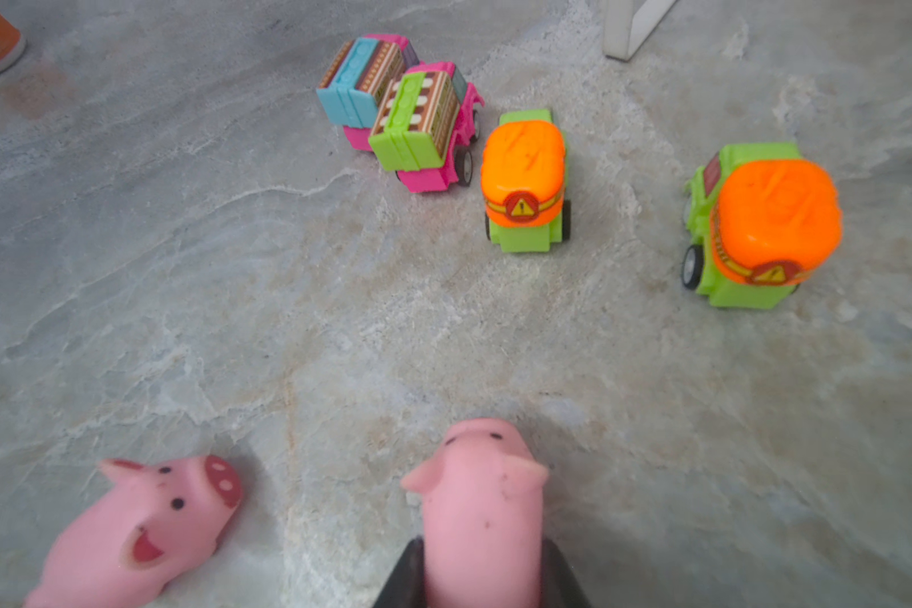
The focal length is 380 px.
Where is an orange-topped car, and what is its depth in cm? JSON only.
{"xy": [523, 172], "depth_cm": 11.2}
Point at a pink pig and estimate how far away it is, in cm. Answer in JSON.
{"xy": [478, 486], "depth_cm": 8.5}
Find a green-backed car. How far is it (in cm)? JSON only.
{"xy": [423, 124], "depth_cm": 13.0}
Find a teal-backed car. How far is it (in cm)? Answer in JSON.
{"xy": [360, 77], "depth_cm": 14.5}
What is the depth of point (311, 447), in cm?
13.0
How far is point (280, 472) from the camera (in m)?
0.13
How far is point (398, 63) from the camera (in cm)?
15.3
